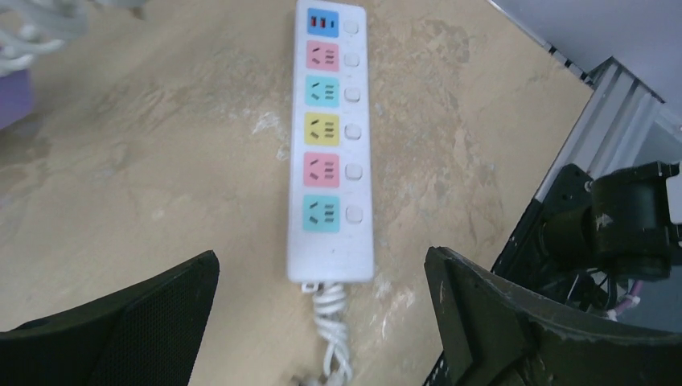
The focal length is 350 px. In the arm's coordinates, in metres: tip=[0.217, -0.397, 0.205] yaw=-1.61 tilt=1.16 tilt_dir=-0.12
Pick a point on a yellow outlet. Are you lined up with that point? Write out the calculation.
Yellow outlet: pixel (320, 122)
Where the gripper would land if lowered straight down: (300, 279)
Error right in the image ≈ 0.012 m
Error up in the image ≈ 0.150 m
Image right, in the arm's axes = (cos(yaw), sin(yaw)) = (cos(-1.61), sin(-1.61)) = (-0.039, -0.999)
Image up, in the arm's axes = (-sin(yaw), cos(yaw)) = (0.999, -0.039)
Move = error right * image right + error up * image up = 0.012 * (-0.039, -0.999) + 0.150 * (0.999, -0.039) = (0.149, -0.018) m
New position = tip + move = (0.217, -0.397) + (0.149, -0.018) = (0.366, -0.415) m
Length of the move = sqrt(0.149^2 + (-0.018)^2) = 0.150 m
Lined up (within 0.02 m)? 0.150 >= 0.02, so no
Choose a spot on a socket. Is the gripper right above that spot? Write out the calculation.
Socket: pixel (320, 162)
Where the gripper would land if lowered straight down: (300, 279)
Error right in the image ≈ 0.014 m
Error up in the image ≈ 0.108 m
Image right, in the arm's axes = (cos(yaw), sin(yaw)) = (cos(-1.61), sin(-1.61)) = (-0.039, -0.999)
Image up, in the arm's axes = (-sin(yaw), cos(yaw)) = (0.999, -0.039)
Move = error right * image right + error up * image up = 0.014 * (-0.039, -0.999) + 0.108 * (0.999, -0.039) = (0.107, -0.018) m
New position = tip + move = (0.217, -0.397) + (0.107, -0.018) = (0.324, -0.415) m
Length of the move = sqrt(0.107^2 + (-0.018)^2) = 0.109 m
Lined up (within 0.02 m)? 0.109 >= 0.02, so no
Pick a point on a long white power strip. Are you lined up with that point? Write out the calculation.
Long white power strip: pixel (330, 248)
Where the gripper would land if lowered straight down: (300, 279)
Error right in the image ≈ 0.025 m
Error up in the image ≈ 0.027 m
Image right, in the arm's axes = (cos(yaw), sin(yaw)) = (cos(-1.61), sin(-1.61)) = (-0.039, -0.999)
Image up, in the arm's axes = (-sin(yaw), cos(yaw)) = (0.999, -0.039)
Move = error right * image right + error up * image up = 0.025 * (-0.039, -0.999) + 0.027 * (0.999, -0.039) = (0.026, -0.026) m
New position = tip + move = (0.217, -0.397) + (0.026, -0.026) = (0.243, -0.423) m
Length of the move = sqrt(0.026^2 + (-0.026)^2) = 0.037 m
Lined up (within 0.02 m)? 0.037 >= 0.02, so no
